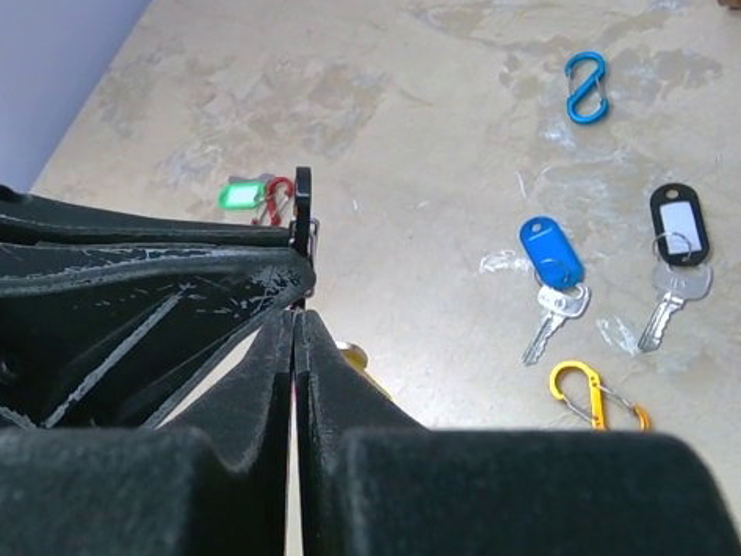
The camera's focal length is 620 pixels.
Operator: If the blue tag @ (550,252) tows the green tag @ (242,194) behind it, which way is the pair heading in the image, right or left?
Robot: right
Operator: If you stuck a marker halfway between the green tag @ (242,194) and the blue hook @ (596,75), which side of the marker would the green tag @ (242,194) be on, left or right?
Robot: left
